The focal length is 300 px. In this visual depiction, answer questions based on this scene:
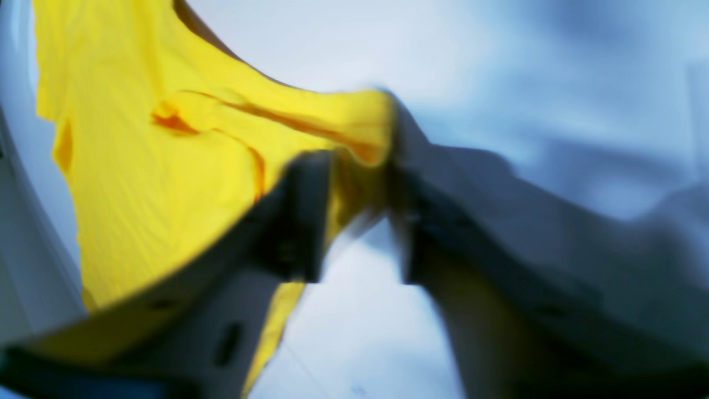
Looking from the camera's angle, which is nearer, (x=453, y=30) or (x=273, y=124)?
(x=453, y=30)

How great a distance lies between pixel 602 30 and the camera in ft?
0.290

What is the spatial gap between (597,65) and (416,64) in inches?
2.30

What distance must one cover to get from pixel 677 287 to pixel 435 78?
0.103 meters

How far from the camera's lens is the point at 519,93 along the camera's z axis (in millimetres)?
103

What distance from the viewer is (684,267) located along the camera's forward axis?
89 mm

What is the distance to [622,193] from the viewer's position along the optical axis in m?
0.094

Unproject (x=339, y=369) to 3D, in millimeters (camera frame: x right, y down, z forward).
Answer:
(-10, 107, 191)

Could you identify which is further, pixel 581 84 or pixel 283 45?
pixel 283 45

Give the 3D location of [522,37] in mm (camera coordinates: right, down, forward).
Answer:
(55, -54, 99)

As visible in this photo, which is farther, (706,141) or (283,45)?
(283,45)

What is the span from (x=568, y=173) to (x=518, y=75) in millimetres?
37

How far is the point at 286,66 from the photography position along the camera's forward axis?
6.01 inches

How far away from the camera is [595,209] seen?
9.9cm

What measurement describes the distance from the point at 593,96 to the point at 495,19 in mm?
40

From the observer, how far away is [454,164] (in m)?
0.119

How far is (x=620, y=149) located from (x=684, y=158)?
0.015m

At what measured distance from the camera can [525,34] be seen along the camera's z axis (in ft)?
0.324

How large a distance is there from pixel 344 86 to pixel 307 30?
3.6cm

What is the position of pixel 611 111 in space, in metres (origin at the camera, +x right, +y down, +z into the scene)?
(0.078, -0.027, 0.091)

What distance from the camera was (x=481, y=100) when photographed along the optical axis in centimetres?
11.0
